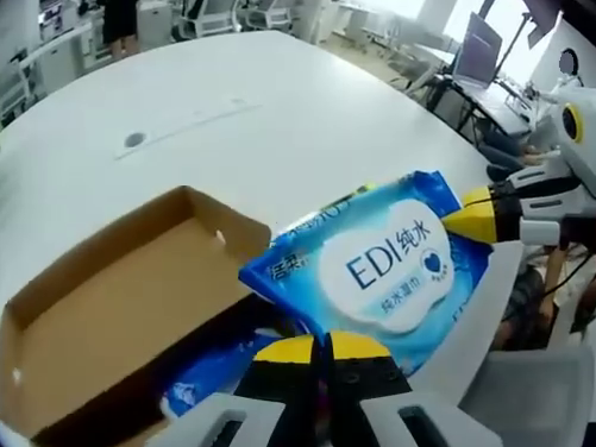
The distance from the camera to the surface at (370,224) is one hundred forty-seven millimetres.
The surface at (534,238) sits one hundred nine millimetres from the camera.
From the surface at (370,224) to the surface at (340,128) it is three hundred forty-nine millimetres.
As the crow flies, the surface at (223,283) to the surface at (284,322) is fifty-seven millimetres.
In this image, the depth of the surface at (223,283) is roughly one hundred seventy-four millimetres.
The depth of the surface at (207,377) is one hundred fifty-three millimetres.
